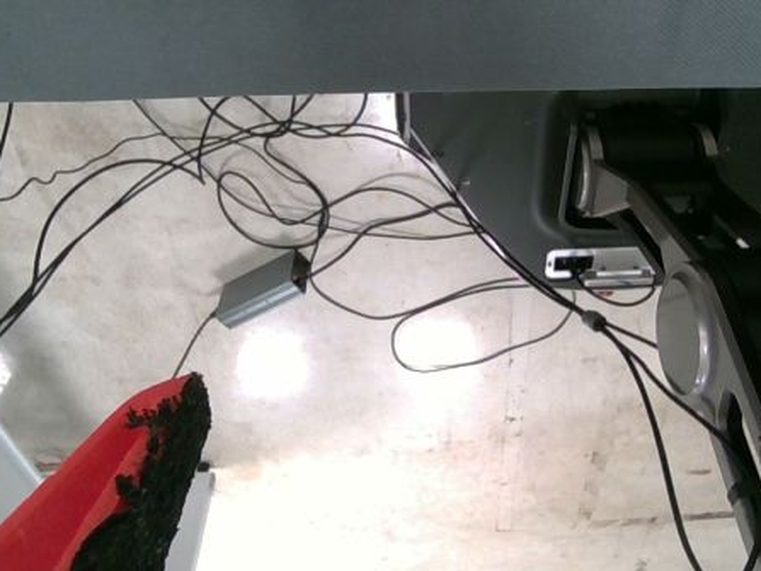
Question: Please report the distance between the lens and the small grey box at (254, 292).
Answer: The depth of the small grey box at (254, 292) is 138.1 centimeters.

